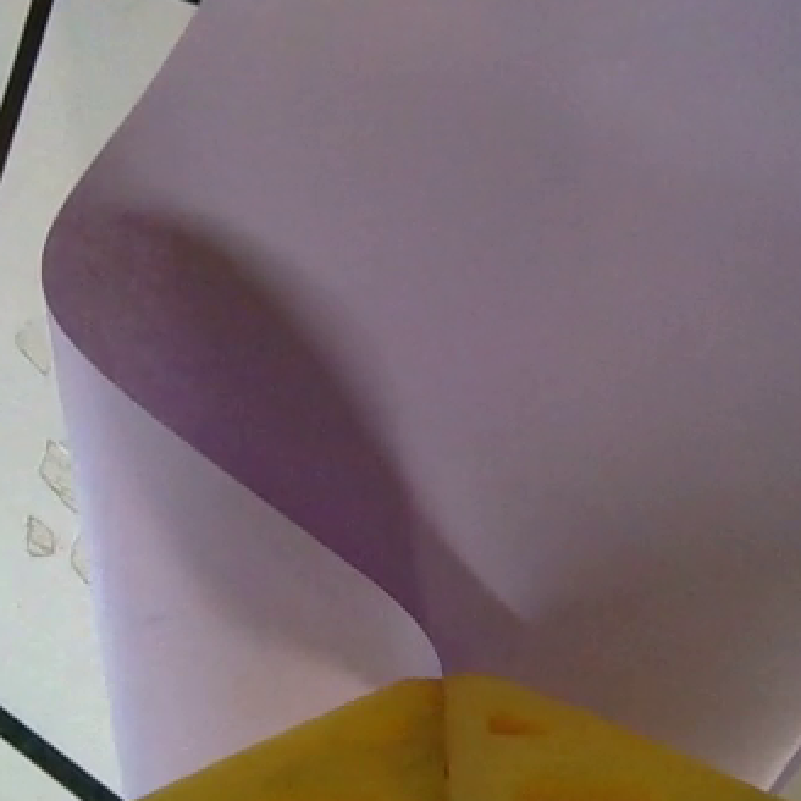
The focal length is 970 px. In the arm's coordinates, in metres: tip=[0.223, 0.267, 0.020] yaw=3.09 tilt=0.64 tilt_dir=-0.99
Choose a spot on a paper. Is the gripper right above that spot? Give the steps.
Paper: at (577, 284)
Going straight down, the gripper lands at: (484, 699)
Offset right in the picture ~ 0.012 m
Offset up in the picture ~ 0.044 m
Picture right, in the arm's axes = (cos(yaw), sin(yaw)) = (cos(3.09), sin(3.09)) = (-0.999, 0.052)
Picture up, in the arm's axes = (-sin(yaw), cos(yaw)) = (-0.052, -0.999)
Move = offset right * picture right + offset up * picture up = 0.012 * (-0.999, 0.052) + 0.044 * (-0.052, -0.999) = (-0.014, -0.043) m
New position = tip + move = (0.223, 0.267) + (-0.014, -0.043) = (0.209, 0.224) m
Length of the move = sqrt((-0.014)**2 + (-0.043)**2) = 0.045 m
Lined up (within 0.02 m)? 0.045 >= 0.02, so no
